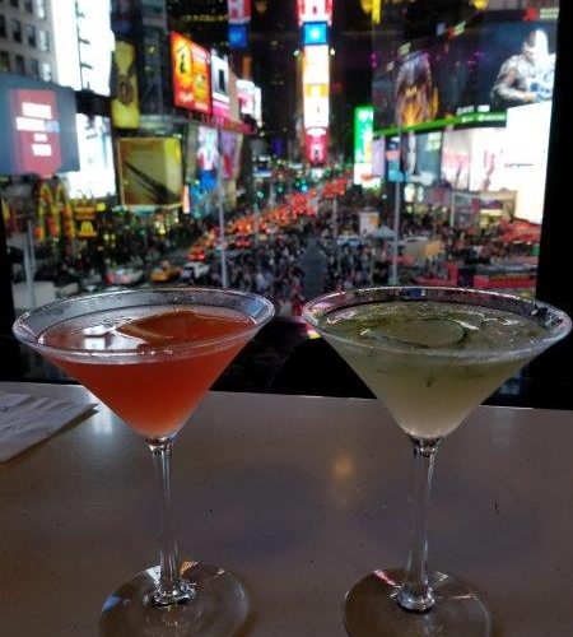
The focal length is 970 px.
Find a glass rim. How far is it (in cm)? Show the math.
Location: (149, 350)
Edge pixels: (14, 335), (274, 312)
Size in pixels = √((274 − 14)² + (335 − 312)²) = 261 px
Actual size ≈ 11.3 cm
Depth = focal length × actual size / size in pixels = 970 × 11.3 / 261 = 42.0 cm
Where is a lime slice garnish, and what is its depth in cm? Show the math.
Location: (419, 333)
Edge pixels: (362, 333), (465, 333)
Size in pixels = 465 − 362 = 103 px
Actual size ≈ 4.4 cm
Depth = focal length × actual size / size in pixels = 970 × 4.4 / 103 = 41.4 cm
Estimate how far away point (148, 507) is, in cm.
50.1
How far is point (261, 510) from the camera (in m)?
0.49
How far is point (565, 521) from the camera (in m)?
0.48
